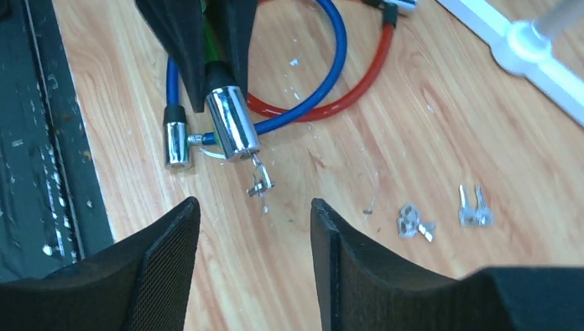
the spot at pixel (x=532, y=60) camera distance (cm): 42
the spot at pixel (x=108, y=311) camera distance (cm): 6
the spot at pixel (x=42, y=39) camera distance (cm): 35
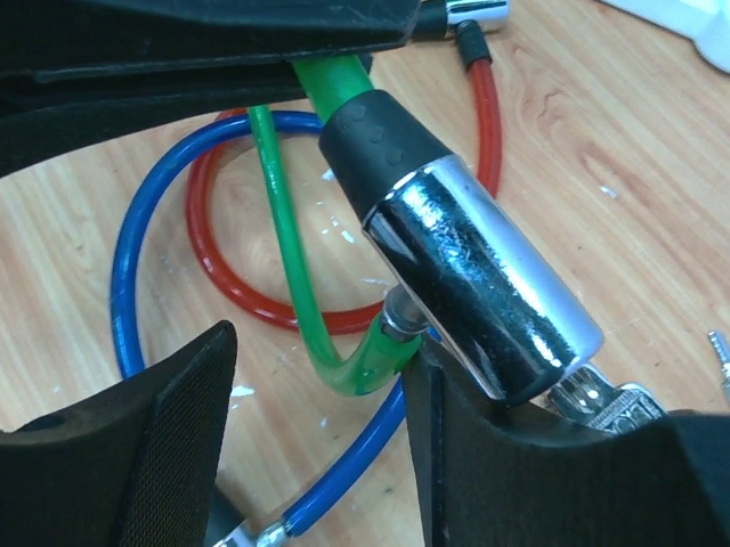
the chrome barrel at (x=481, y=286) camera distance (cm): 7
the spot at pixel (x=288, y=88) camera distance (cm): 10
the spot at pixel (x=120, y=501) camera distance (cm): 7
